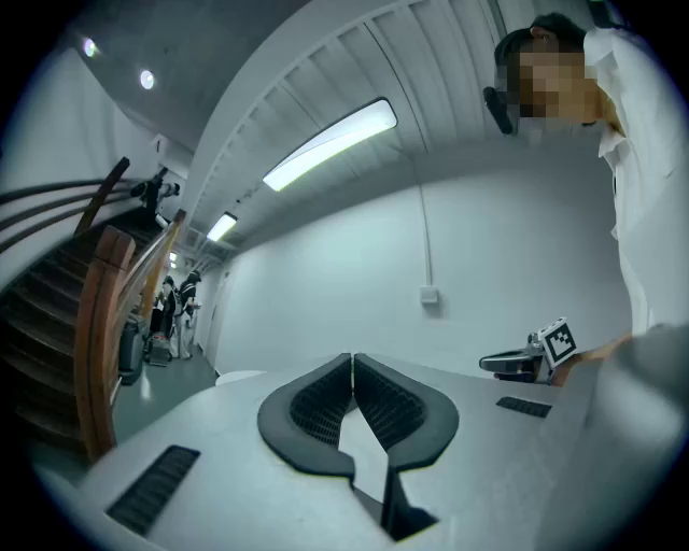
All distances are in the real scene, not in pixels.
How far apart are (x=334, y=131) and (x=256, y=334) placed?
193.0 centimetres

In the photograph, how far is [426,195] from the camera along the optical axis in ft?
3.310

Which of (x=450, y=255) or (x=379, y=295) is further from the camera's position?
(x=379, y=295)

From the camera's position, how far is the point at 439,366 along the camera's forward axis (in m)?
0.661

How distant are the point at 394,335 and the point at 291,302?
956mm

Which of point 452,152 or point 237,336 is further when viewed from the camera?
point 237,336

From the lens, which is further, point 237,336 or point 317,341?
point 237,336

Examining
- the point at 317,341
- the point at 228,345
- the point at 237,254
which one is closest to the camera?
the point at 317,341

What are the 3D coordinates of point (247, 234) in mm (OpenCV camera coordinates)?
(-1904, -786, 2748)

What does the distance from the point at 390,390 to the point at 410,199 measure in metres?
1.252

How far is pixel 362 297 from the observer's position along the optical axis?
3.388 feet

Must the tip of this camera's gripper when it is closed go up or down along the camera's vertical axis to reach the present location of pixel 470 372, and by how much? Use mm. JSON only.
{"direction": "down", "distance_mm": 392}

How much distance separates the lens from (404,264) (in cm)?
94.9

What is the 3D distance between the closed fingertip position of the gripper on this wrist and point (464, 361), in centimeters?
80.6

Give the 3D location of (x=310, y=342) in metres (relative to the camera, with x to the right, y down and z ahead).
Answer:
(-0.275, 0.500, 1.138)

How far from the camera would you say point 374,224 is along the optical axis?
118.4 cm

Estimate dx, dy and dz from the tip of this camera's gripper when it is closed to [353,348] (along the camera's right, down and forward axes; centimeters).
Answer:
(2.8, 39.1, 83.3)

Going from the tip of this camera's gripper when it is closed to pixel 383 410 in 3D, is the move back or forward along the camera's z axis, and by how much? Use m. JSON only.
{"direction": "back", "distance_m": 0.037}

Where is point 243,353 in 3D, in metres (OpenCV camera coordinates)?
(-1.223, 0.923, 1.621)

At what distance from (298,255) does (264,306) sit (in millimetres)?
686

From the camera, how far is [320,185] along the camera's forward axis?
1.675 m

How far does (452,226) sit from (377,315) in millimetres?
698

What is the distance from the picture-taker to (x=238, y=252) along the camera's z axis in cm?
282.8

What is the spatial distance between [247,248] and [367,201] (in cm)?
236.6

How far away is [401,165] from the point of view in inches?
49.04

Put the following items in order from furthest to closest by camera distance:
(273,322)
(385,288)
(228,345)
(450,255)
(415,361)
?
(228,345) → (273,322) → (385,288) → (450,255) → (415,361)

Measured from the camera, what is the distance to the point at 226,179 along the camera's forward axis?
156.0 centimetres
